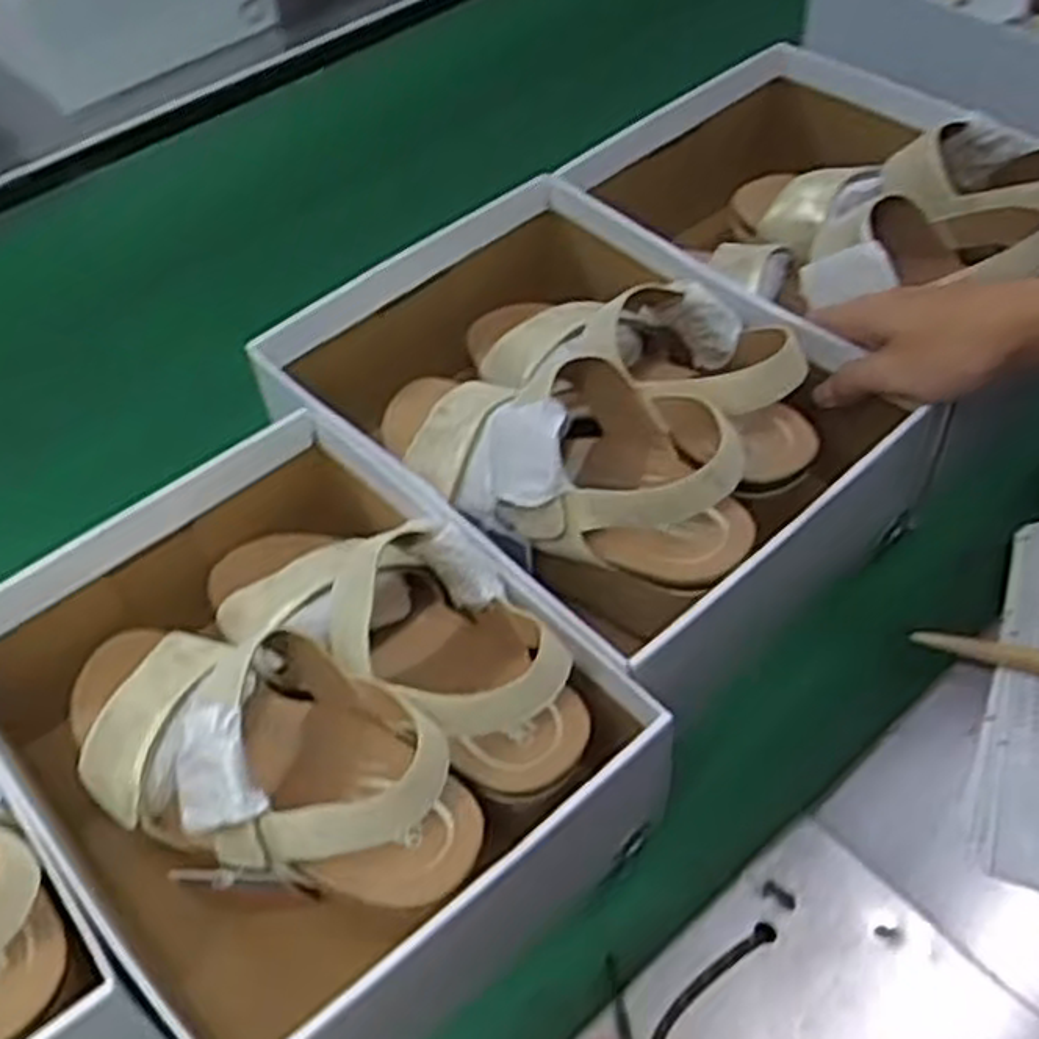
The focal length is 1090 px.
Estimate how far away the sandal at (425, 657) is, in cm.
51.5
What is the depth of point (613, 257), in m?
0.538
